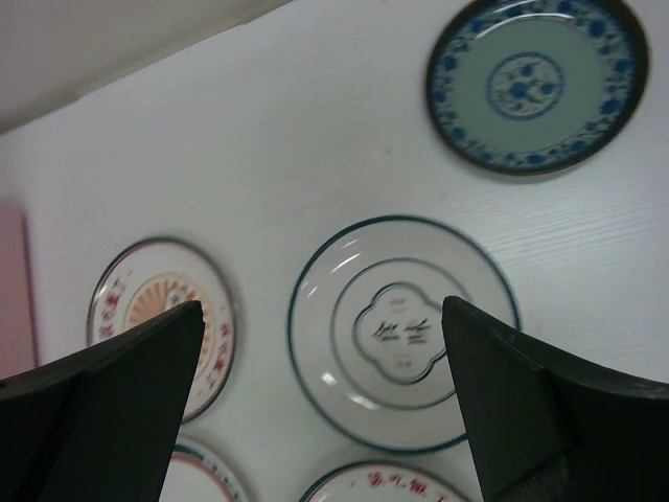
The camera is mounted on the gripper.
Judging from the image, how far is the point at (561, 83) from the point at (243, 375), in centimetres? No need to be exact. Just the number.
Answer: 35
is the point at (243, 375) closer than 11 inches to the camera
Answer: no
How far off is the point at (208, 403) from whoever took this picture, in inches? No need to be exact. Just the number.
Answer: 15
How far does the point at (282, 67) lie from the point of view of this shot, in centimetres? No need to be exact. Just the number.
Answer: 39
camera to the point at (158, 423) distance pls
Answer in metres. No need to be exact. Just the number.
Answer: 0.11
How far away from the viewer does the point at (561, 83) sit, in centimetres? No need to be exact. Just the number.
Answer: 30
